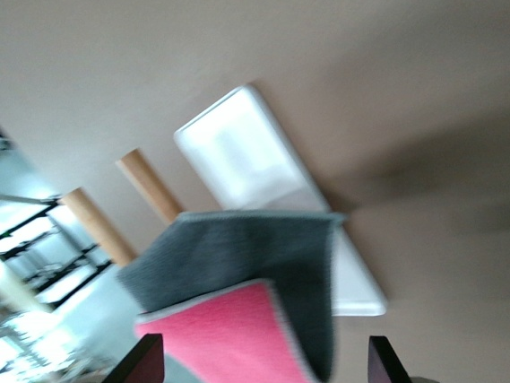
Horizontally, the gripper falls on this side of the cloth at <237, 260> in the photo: right
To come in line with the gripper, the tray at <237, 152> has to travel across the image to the right.
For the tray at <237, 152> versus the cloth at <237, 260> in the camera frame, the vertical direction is up.
